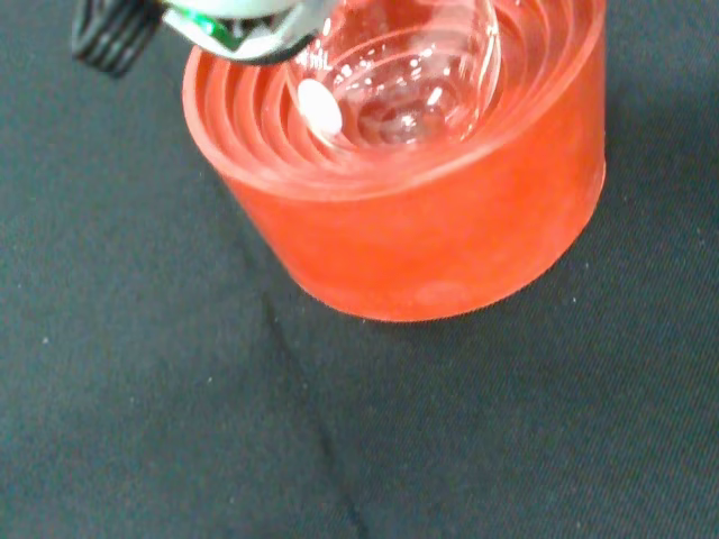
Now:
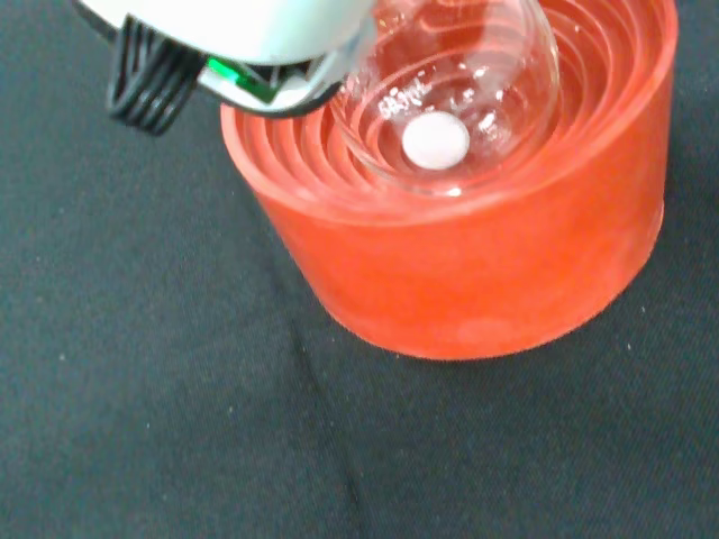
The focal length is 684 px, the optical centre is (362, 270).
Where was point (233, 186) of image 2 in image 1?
[199, 168]
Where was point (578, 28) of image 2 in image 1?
[518, 2]
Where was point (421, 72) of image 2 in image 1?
[372, 51]
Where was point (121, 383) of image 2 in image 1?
[104, 361]
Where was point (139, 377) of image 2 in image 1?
[121, 355]
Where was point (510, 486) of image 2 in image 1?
[470, 433]
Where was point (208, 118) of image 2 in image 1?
[171, 101]
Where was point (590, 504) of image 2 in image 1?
[542, 444]
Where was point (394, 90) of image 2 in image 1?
[346, 68]
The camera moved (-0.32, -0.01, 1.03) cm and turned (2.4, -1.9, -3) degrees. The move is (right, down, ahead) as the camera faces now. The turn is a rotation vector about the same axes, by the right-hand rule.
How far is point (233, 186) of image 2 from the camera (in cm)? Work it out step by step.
Match in image 1: (199, 168)
Lens distortion: small
With the camera's turn undone = (199, 168) rotated by (-2.4, 1.9, 3) degrees = (228, 190)
Disparity in x = 228 - 233 = -5 px, too small to triangulate
Depth by eye ≈ 21.1 cm
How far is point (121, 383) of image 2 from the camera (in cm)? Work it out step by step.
Match in image 1: (104, 361)
Lens distortion: small
With the camera's turn undone = (104, 361) rotated by (-2.4, 1.9, 3) degrees = (123, 376)
Disparity in y = 376 - 383 = -7 px, too small to triangulate
Depth by eye ≈ 18.1 cm
